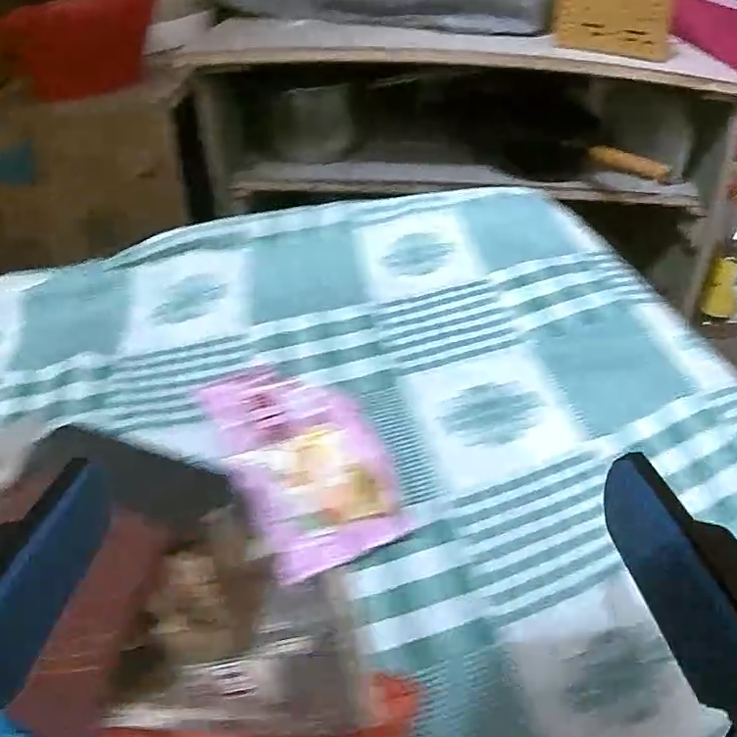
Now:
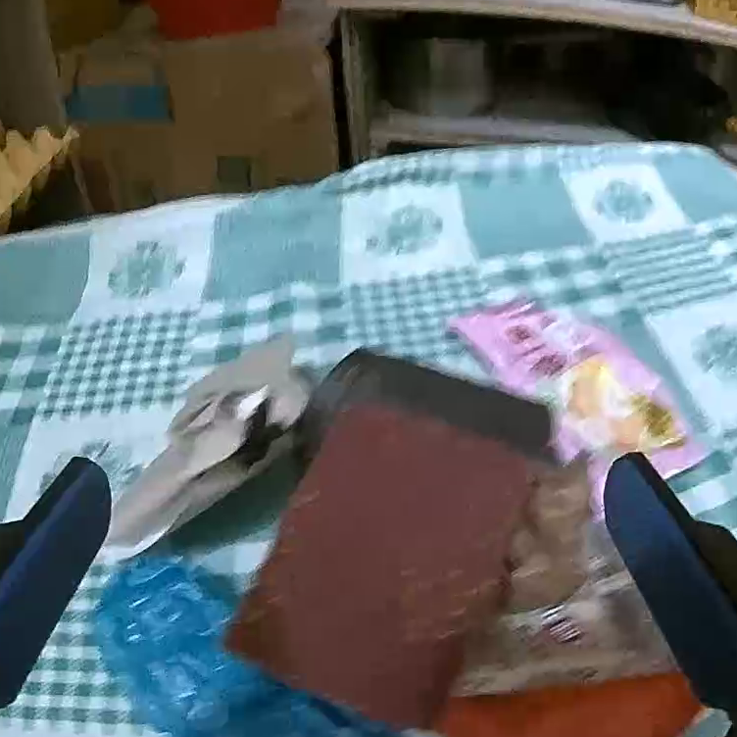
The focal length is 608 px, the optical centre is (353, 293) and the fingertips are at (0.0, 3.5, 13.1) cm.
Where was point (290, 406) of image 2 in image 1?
[10, 473]
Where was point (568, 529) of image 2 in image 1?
[210, 594]
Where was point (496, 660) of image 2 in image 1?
[150, 700]
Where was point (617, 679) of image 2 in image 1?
[281, 735]
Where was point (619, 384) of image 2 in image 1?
[339, 452]
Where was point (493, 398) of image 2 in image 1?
[171, 469]
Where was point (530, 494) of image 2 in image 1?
[161, 561]
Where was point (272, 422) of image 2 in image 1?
out of view
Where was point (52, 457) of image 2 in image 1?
out of view
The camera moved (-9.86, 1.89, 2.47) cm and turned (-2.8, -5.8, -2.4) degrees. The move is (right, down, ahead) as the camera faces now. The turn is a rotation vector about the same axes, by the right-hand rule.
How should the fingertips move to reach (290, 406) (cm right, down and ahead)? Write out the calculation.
Same point in image 1: (10, 473)
Lens distortion: too large to triangulate
Depth ≈ 19.6 cm
Right of the camera = (x - centre x) · depth / focal length = (290 - 353) · 19.6 / 608 = -2.0 cm
Down from the camera = (y - centre y) · depth / focal length = (406 - 293) · 19.6 / 608 = 3.6 cm
From the fingertips = (right, down, depth) - fingertips = (-2.0, 3.6, 19.6) - (0.0, 3.5, 13.1) = (-2.0, 0.1, 6.5) cm
Between the fingers? no
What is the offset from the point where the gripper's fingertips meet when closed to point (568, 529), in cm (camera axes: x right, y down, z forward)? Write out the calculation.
Same point in image 1: (210, 594)
Lens distortion: too large to triangulate
Depth ≈ 16.2 cm
Right of the camera ≈ 6.4 cm
Down from the camera ≈ 7.0 cm
From the fingertips = (right, down, depth) - fingertips = (6.4, 7.0, 16.2) - (0.0, 3.5, 13.1) = (6.4, 3.5, 3.1) cm
Between the fingers? no
